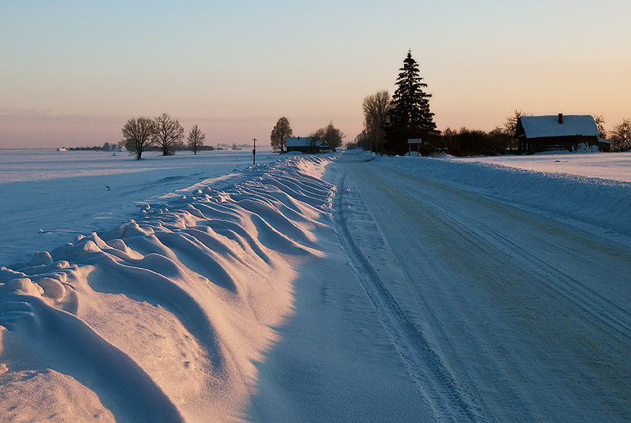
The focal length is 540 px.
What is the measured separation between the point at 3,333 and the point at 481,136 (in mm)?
73085

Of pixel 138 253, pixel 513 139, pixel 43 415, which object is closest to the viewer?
pixel 43 415

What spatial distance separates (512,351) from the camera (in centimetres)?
460

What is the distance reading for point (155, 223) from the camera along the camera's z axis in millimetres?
8018

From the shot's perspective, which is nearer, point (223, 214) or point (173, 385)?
point (173, 385)

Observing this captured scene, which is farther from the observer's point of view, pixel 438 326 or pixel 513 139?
pixel 513 139

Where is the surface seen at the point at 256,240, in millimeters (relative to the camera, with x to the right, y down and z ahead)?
(-881, 426, 8047)

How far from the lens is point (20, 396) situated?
3038 mm

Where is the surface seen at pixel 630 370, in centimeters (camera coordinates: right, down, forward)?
(239, 121, 426)

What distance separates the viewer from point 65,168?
45341 mm

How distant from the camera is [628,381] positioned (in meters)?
4.08

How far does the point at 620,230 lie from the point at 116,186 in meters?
20.7

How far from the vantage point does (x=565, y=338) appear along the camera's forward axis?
488 centimetres

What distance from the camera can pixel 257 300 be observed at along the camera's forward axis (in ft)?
19.3

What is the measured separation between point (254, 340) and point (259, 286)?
147cm

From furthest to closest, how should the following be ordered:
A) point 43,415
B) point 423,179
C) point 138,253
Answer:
point 423,179 > point 138,253 > point 43,415

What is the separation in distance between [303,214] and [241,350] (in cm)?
719

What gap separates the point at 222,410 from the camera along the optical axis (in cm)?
364

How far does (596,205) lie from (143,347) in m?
11.4

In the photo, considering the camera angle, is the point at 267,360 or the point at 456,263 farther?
the point at 456,263

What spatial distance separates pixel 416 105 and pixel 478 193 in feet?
153

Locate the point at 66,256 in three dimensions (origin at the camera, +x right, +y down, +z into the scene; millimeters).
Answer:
(-2869, 525, 6140)

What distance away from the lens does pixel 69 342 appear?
374 centimetres
